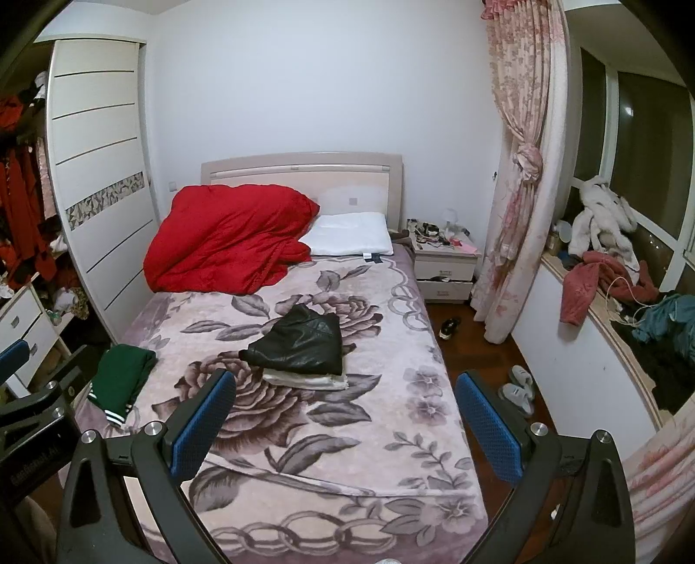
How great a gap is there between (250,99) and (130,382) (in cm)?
193.5

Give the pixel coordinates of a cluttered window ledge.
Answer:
(608,278)

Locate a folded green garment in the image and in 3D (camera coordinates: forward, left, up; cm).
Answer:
[122, 376], at (91.9, 102.9, -36.9)

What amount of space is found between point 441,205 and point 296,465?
2154 millimetres

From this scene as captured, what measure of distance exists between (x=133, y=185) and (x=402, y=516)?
2759 mm

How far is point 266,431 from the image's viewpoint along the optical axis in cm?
78.4

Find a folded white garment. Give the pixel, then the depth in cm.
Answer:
(306,380), 93.4 cm

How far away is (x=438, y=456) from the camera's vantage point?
2.303 feet

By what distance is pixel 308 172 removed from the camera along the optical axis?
6.149 ft

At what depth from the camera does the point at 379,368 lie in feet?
3.342

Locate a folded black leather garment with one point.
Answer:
[300,342]

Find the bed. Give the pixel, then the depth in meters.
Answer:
(382, 417), 0.835 meters

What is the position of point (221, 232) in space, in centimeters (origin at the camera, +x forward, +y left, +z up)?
(155.1, 76.1, 40.8)

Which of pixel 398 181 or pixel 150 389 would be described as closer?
pixel 150 389

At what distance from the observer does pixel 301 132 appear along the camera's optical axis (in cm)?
170.1

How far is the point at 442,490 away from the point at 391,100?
7.338 ft

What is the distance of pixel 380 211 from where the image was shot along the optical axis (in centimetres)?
210.5

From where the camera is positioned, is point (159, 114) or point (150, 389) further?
point (159, 114)

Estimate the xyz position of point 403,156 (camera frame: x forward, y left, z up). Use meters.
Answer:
(1.863, -0.471, 1.094)

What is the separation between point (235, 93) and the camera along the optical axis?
4.737 feet

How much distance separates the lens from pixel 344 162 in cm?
185.7

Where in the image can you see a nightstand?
[445,269]
